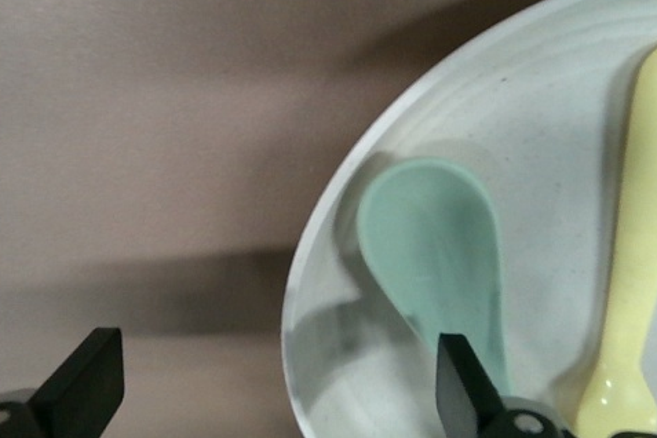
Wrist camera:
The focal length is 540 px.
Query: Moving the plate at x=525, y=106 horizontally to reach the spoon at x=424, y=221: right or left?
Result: Left
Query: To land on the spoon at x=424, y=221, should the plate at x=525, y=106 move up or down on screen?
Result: Down
